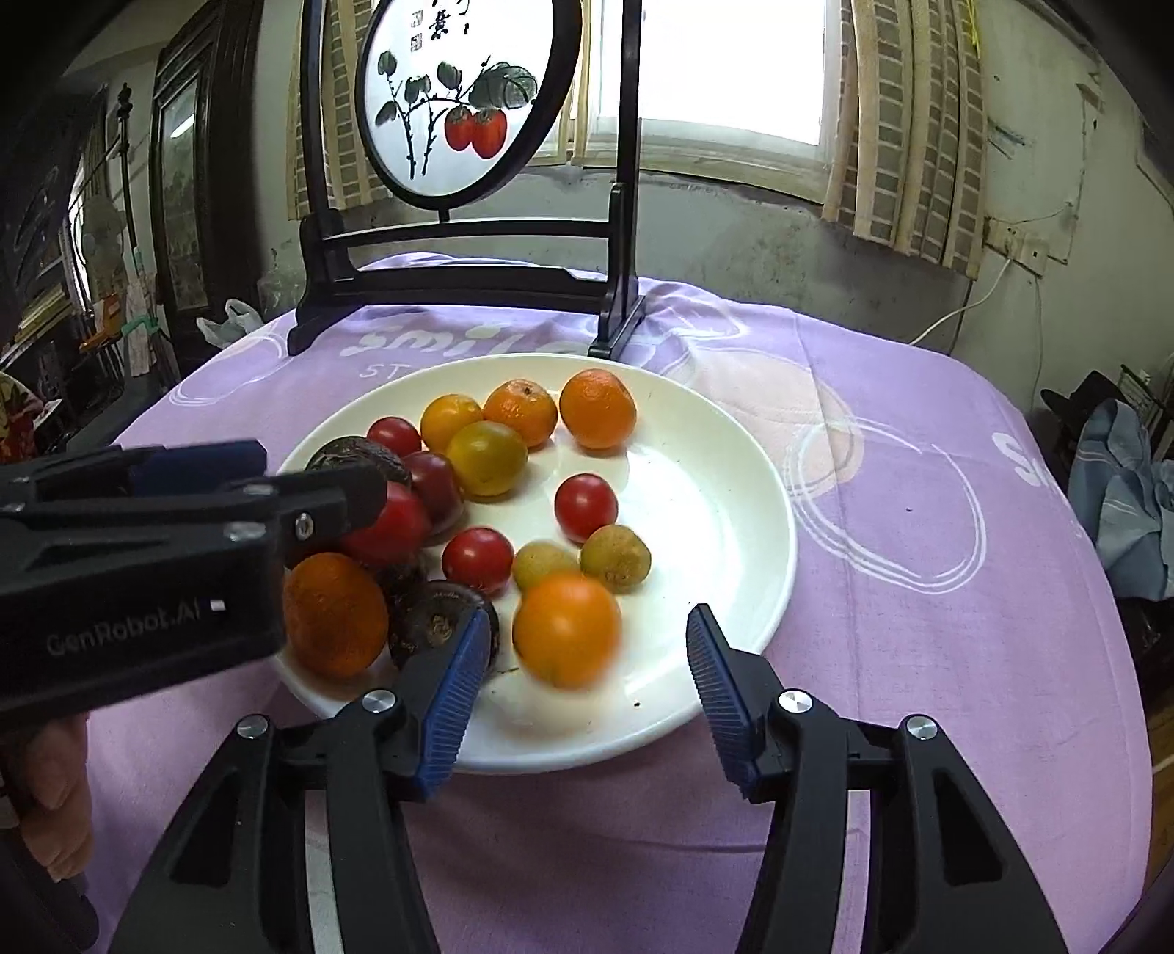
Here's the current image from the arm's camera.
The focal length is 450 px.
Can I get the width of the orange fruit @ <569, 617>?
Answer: The width of the orange fruit @ <569, 617> is 3.6 cm.
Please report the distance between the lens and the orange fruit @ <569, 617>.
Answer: The orange fruit @ <569, 617> appears at a camera distance of 14.1 cm.
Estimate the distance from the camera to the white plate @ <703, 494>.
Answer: The distance from the camera to the white plate @ <703, 494> is 22.9 cm.
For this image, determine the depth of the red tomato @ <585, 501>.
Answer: In camera coordinates, the red tomato @ <585, 501> has a depth of 19.3 cm.
